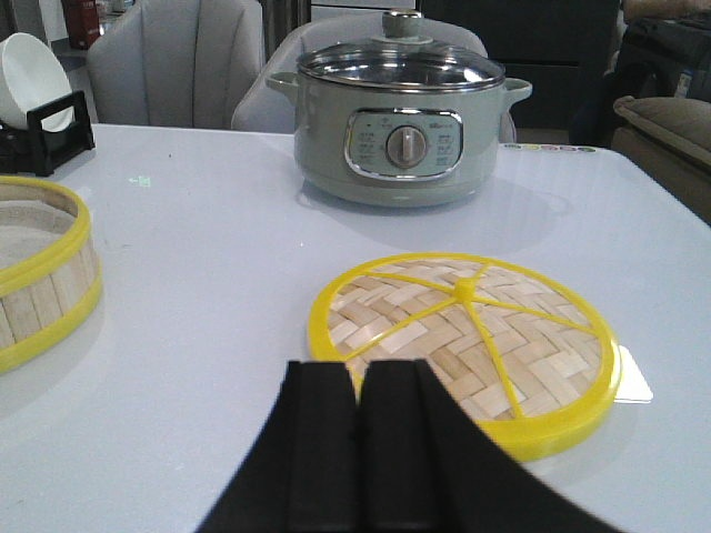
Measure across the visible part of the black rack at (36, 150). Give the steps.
True size ≈ 7.7 cm
Edges: (32, 109), (56, 166)
Size in pixels = √((56 - 32)² + (166 - 109)²) = 62 px
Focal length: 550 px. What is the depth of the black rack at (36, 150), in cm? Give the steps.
Depth = focal length × true size / size in pixels = 550 × 7.7 / 62 = 68.3 cm
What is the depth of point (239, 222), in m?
0.577
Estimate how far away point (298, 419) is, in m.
0.095
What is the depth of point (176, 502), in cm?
28.3
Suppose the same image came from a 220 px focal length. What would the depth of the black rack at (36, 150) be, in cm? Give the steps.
Depth = focal length × true size / size in pixels = 220 × 7.7 / 62 = 27.3 cm
